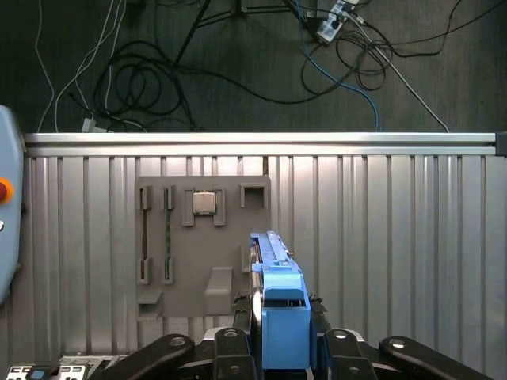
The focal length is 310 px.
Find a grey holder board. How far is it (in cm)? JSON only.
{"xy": [187, 243], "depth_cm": 47.8}
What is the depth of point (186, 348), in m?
0.101
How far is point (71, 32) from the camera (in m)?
1.307
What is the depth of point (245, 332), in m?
0.119
